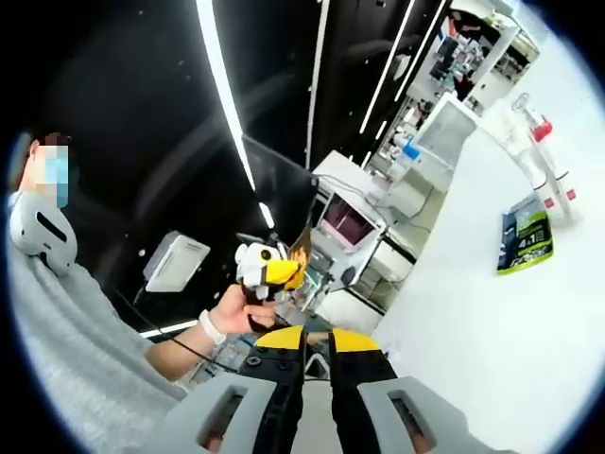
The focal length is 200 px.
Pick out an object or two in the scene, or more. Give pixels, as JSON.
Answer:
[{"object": "bottles", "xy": [543, 155]}, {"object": "packet", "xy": [523, 237]}]

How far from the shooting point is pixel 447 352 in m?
0.219

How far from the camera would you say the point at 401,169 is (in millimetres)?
2934

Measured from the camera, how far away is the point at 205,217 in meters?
2.590

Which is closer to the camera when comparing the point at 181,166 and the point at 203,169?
the point at 181,166

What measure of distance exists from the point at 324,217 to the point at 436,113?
846 mm

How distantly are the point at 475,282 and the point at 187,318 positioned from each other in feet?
16.149

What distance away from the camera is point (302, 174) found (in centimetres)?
65.0

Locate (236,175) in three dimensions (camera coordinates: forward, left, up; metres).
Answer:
(2.630, 1.129, 0.887)

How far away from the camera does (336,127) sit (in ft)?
13.299

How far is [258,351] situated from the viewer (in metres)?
0.072

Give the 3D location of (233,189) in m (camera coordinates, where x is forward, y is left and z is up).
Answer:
(2.759, 1.230, 0.709)

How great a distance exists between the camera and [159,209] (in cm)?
178.1

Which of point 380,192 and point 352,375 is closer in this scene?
point 352,375

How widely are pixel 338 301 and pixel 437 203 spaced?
2.266 meters

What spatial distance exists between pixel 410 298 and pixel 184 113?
7.246ft

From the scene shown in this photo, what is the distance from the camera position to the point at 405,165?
2.796 meters

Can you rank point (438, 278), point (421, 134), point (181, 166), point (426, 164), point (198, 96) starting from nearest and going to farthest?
1. point (438, 278)
2. point (421, 134)
3. point (198, 96)
4. point (181, 166)
5. point (426, 164)
